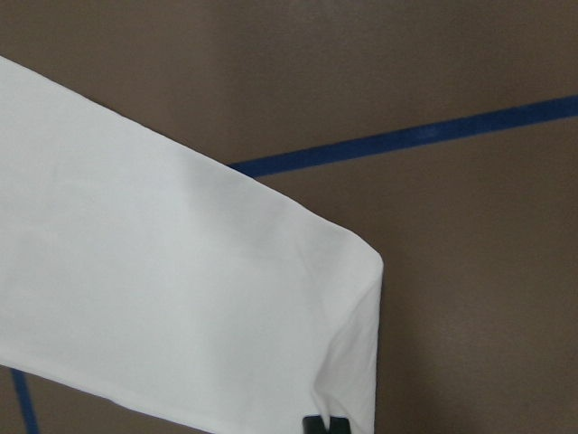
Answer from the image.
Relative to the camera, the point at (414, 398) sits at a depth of 23 centimeters.
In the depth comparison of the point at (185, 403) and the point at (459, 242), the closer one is the point at (459, 242).
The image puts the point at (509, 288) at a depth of 22 centimeters.
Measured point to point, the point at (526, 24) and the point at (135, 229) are 23 centimeters apart.
